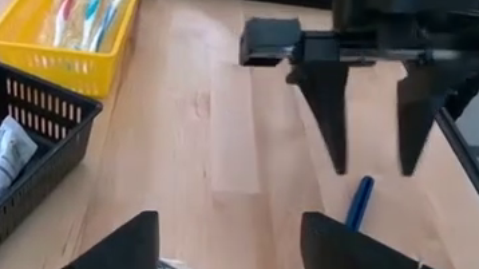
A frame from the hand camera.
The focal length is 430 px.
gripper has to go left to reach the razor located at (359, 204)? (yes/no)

no

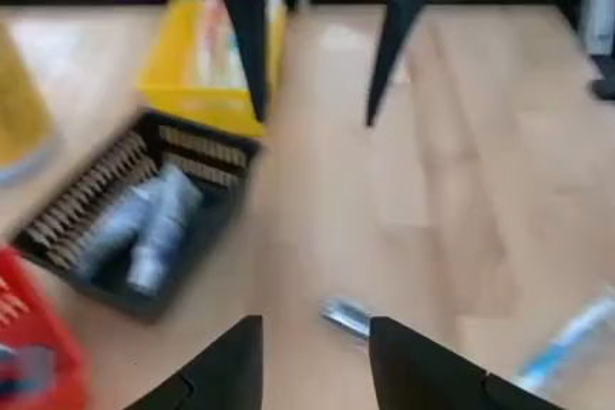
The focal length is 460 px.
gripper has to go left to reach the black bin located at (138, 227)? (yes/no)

yes

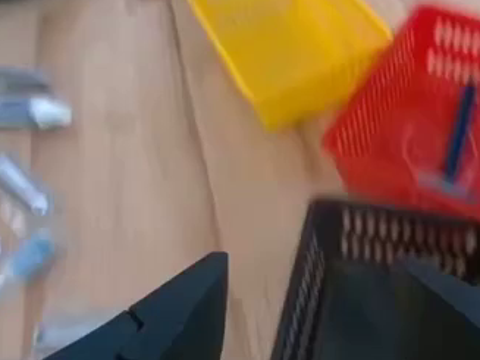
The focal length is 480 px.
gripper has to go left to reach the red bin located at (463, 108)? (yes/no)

no

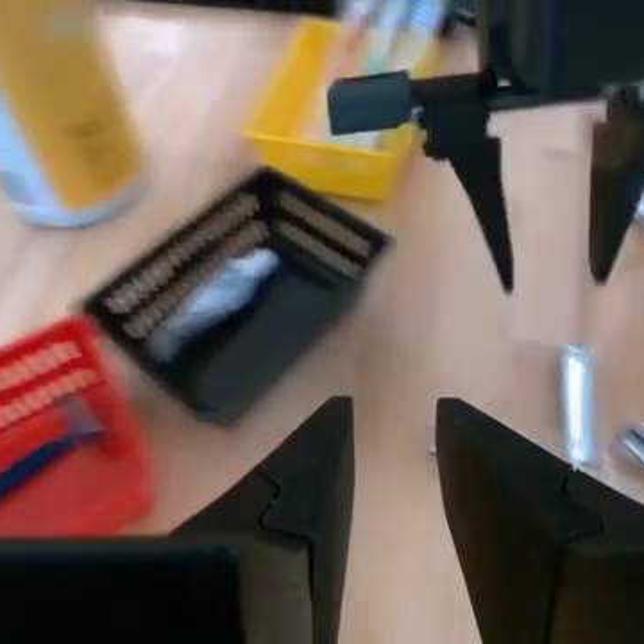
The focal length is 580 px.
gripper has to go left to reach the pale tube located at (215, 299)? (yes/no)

yes

